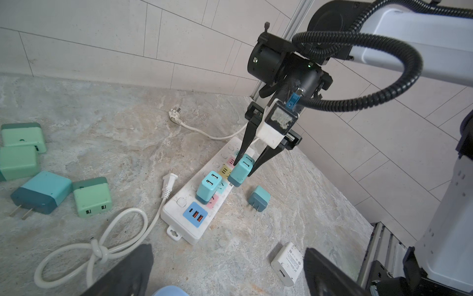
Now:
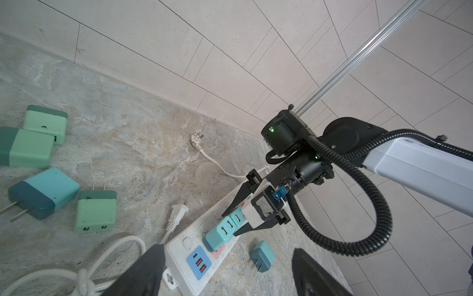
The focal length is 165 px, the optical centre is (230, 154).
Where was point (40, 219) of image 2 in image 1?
[48, 214]
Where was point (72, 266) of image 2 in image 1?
[86, 240]
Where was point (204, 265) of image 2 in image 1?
[201, 215]
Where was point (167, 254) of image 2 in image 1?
[165, 214]
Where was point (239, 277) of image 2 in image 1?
[239, 220]
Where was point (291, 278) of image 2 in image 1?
[292, 210]
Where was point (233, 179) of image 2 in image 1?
[221, 141]
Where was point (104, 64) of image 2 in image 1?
[61, 68]
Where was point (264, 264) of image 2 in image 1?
[261, 204]
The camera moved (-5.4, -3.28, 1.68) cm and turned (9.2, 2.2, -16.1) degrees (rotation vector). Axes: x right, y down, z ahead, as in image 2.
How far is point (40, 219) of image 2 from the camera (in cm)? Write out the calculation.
Same point in image 1: (48, 214)
Lens distortion: small, but non-square pixels can throw off triangulation
Depth ≈ 18.8 cm
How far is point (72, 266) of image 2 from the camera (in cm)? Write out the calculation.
Same point in image 1: (86, 240)
Lens distortion: small, but non-square pixels can throw off triangulation
Depth ≈ 18.4 cm
